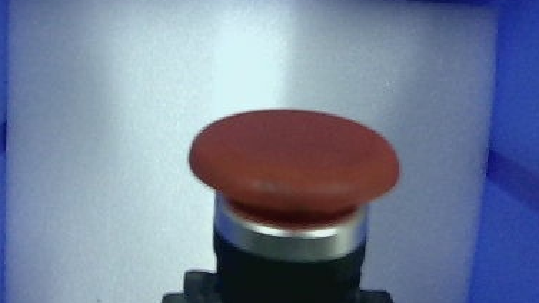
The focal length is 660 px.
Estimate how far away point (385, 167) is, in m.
0.127
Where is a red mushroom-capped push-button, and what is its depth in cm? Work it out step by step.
Location: (290, 167)
Endpoints: (192, 169), (398, 169)
Apparent size = 398 - 192 = 206 px
Actual size ~ 4.0 cm
Distance from the camera = focal length * actual size / apparent size = 660 * 4.0 / 206 = 12.8 cm
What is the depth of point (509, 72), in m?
0.231
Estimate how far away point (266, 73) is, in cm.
23.7
